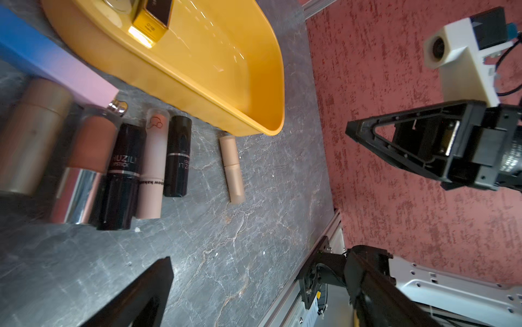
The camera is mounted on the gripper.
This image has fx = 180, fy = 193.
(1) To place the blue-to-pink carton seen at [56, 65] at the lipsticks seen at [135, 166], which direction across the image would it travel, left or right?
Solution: Right
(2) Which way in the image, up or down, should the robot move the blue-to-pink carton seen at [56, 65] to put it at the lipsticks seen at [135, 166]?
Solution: Down
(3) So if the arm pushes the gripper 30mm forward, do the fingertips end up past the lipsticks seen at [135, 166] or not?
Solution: Nope
